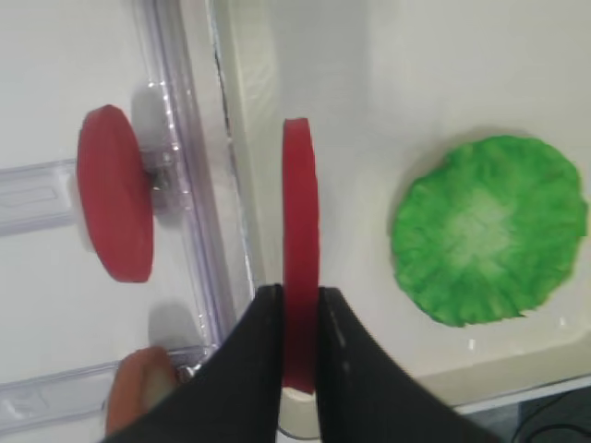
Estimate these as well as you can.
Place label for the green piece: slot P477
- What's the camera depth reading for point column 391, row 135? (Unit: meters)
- 0.256 meters
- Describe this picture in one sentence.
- Black gripper fingers hold a thin red piece above a pale surface, with a crinkled green piece on the right and a red oval and a brownish piece by clear plastic on the left.
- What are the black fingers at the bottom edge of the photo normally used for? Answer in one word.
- Gripping
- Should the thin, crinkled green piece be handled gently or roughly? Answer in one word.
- Gently
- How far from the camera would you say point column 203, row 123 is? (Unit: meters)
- 0.239 meters
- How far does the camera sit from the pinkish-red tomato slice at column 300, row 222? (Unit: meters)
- 0.107 meters
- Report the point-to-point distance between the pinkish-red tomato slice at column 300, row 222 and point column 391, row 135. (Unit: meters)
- 0.164 meters
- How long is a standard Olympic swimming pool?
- 50 metres
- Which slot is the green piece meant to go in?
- Slot P477
